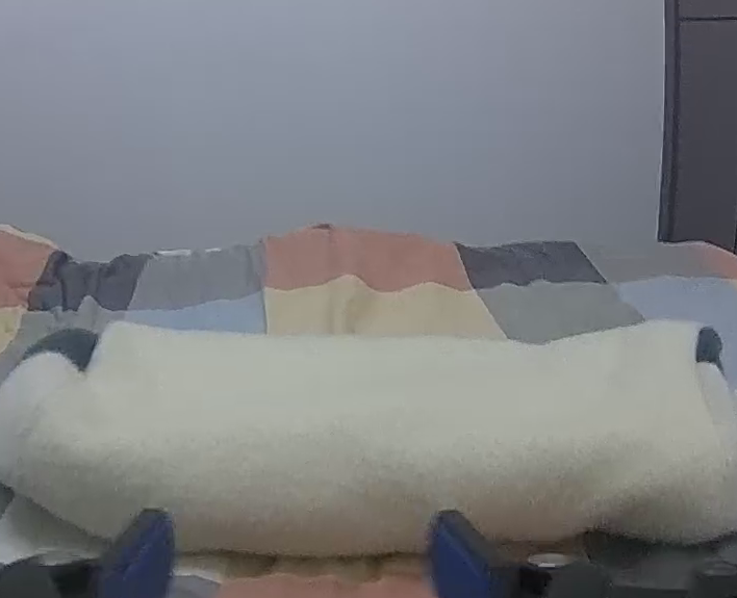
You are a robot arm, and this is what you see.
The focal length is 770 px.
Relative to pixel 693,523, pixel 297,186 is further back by 5 feet.
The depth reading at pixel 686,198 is 7 feet.
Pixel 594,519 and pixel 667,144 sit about 6 feet from each other.
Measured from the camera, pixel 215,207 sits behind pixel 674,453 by 5 feet.
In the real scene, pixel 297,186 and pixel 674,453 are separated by 6 feet, point to point.
